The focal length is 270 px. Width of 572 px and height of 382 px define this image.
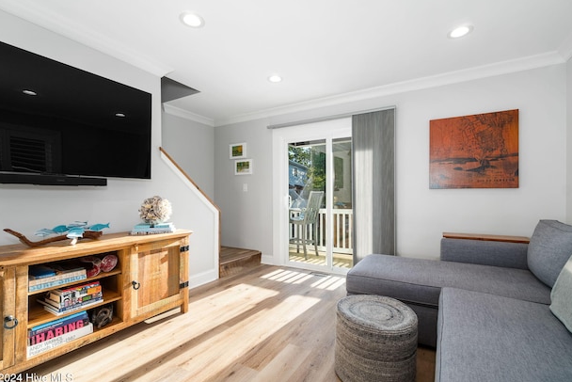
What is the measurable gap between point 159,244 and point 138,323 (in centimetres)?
68

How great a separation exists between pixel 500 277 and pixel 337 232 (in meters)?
2.10

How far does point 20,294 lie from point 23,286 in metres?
0.04

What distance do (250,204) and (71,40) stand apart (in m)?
2.83

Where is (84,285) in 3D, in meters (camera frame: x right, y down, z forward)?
(-1.37, 0.64, 1.86)

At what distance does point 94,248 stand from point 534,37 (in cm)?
370

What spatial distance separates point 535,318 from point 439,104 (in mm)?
2340

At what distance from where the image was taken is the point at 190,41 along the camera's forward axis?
7.62ft

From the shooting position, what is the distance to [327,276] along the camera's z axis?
357 centimetres

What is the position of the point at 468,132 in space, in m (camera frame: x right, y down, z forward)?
(1.88, -0.61, 2.82)

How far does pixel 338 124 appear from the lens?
365cm

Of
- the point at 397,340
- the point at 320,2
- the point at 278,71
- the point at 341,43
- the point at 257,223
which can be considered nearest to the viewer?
the point at 397,340

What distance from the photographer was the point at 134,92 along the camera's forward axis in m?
2.52

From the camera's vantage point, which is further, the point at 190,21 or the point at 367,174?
the point at 367,174

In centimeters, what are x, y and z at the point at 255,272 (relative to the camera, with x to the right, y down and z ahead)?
(-42, 111, 373)

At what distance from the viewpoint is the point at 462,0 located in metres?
1.82

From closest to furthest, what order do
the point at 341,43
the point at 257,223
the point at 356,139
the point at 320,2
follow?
the point at 320,2, the point at 341,43, the point at 356,139, the point at 257,223

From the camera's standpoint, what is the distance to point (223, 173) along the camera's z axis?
184 inches

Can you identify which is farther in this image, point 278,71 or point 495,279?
point 278,71

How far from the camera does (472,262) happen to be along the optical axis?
2.38m

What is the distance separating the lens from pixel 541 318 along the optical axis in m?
1.31

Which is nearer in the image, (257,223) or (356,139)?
(356,139)

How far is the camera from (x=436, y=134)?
2.97 meters
